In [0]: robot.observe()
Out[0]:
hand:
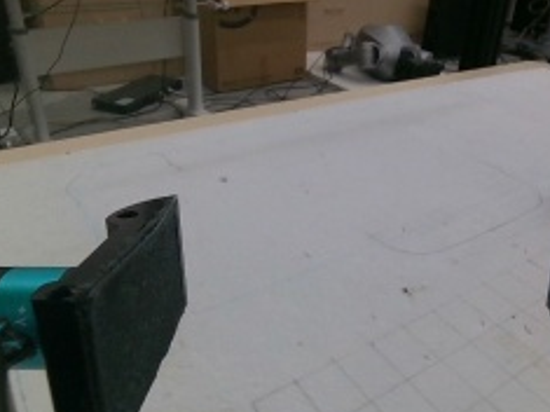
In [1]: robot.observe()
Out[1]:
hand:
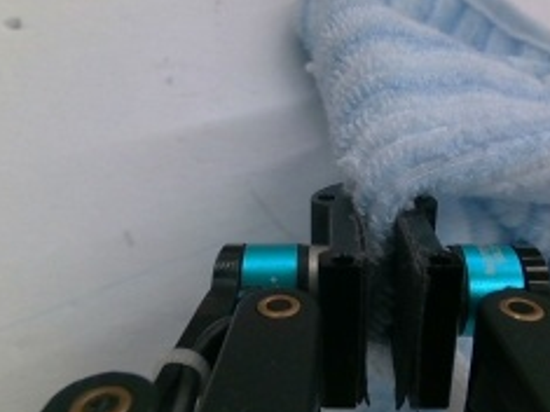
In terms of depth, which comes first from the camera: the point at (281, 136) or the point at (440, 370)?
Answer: point at (440, 370)
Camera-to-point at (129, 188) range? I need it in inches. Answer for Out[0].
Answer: 13.4
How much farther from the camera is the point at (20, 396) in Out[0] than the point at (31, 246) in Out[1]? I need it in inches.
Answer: 2.3
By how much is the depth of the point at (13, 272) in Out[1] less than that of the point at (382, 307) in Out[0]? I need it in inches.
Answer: 4.2
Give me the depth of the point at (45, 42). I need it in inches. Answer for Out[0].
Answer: 68.4
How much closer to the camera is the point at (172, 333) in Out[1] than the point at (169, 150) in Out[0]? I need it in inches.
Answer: 10.2
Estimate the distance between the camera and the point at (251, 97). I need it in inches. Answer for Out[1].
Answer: 7.8
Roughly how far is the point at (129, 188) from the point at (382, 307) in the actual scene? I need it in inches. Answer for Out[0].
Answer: 7.3
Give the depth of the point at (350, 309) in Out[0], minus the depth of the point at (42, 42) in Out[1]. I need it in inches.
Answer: 2.0
